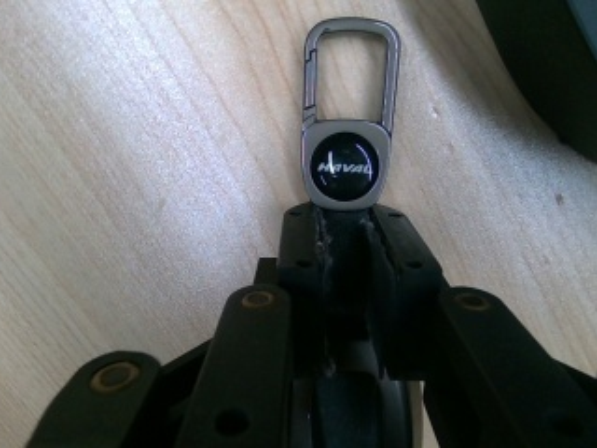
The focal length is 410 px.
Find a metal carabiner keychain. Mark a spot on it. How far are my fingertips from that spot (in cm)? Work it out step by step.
Where the fingertips would meet: at (339, 247), depth ≈ 11.2 cm
Metal carabiner keychain: at (347, 140), depth ≈ 8.0 cm
Ahead = object depth − fingertip depth = 8.0 − 11.2 = -3.2 cm
Right of the fingertips ≈ -0.1 cm
Down from the fingertips ≈ -2.3 cm
Total distance = √(ahead² + right² + down²) = √((-3.2)² + (-0.1)² + (-2.3)²) = 3.9 cm
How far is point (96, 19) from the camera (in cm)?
9.3
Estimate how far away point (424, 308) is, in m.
0.07
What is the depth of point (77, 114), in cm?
9.9
